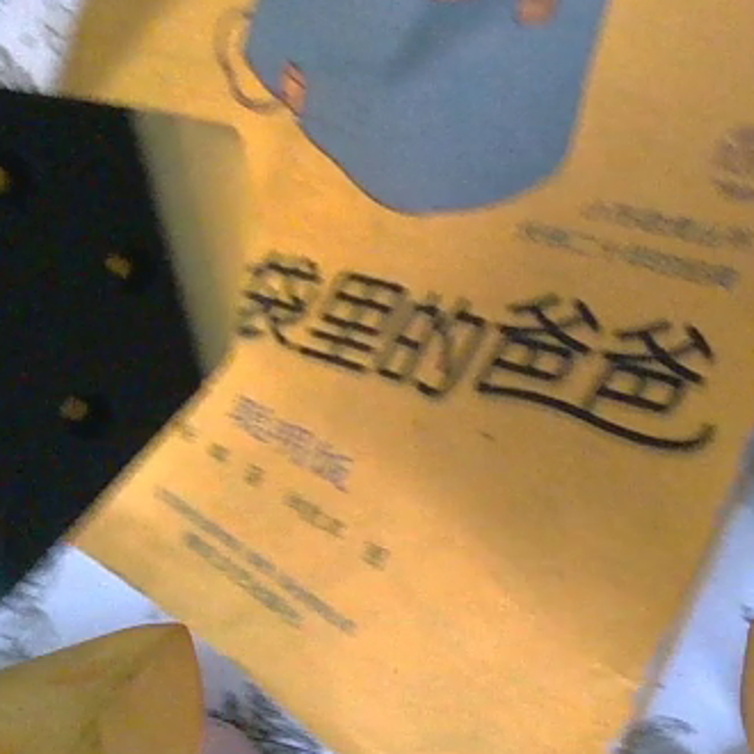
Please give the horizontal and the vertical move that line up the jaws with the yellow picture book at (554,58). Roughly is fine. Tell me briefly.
Roughly 1 centimetre to the right and 5 centimetres up.
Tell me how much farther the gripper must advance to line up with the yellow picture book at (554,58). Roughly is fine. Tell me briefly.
6 centimetres along the approach axis.
